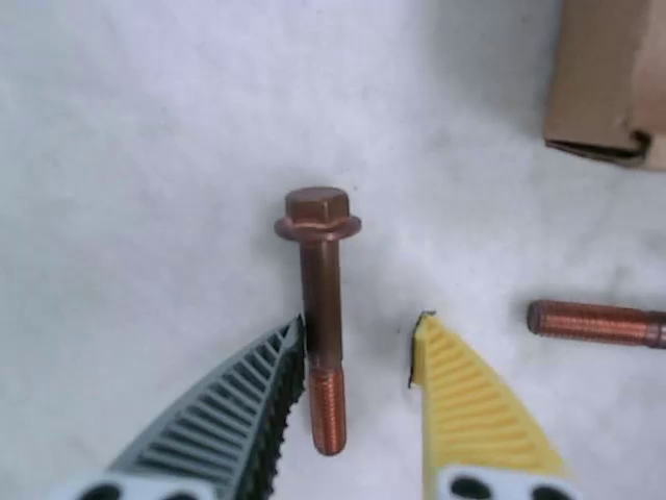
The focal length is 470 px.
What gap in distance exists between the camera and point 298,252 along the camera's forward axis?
0.403ft

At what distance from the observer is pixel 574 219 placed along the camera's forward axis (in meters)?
0.118

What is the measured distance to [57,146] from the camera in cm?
11.9

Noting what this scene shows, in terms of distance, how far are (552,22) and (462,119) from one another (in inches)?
1.13

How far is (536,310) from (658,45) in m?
0.065

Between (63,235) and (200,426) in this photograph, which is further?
(63,235)

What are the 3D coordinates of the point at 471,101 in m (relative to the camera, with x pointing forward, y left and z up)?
(0.113, -0.033, 0.036)

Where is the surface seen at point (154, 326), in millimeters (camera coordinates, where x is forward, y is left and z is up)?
(129, 49, -21)

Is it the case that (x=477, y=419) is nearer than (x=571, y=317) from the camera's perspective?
Yes

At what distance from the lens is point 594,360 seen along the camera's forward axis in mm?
127

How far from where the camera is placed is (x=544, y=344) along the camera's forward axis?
4.96 inches

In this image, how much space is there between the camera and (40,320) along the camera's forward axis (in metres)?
0.130

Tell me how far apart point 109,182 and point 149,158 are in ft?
0.040

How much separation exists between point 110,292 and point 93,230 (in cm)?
1.7

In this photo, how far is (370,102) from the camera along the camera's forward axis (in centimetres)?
11.4

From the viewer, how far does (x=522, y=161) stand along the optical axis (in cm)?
11.6

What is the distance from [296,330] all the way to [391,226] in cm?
3.6

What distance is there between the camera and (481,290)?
12.3 cm

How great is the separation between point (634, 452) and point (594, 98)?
0.336ft

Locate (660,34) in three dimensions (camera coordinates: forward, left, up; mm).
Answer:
(71, -50, 33)

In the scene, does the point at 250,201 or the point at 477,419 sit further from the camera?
the point at 250,201
